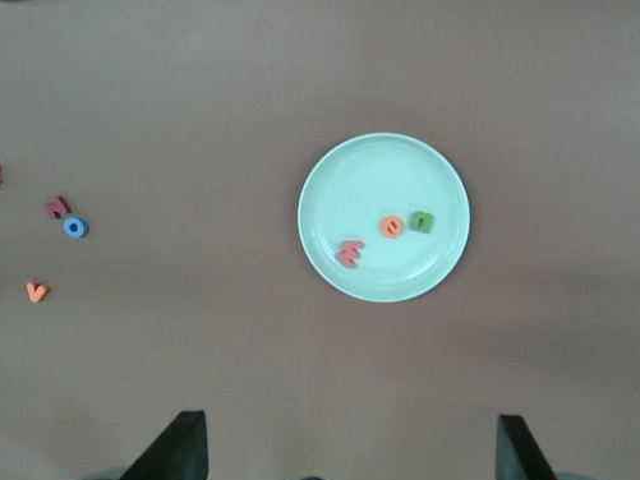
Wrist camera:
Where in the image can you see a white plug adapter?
Not in frame

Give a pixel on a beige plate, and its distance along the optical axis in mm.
Not in this picture

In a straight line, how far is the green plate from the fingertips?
439 millimetres

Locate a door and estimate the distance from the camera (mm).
No door visible

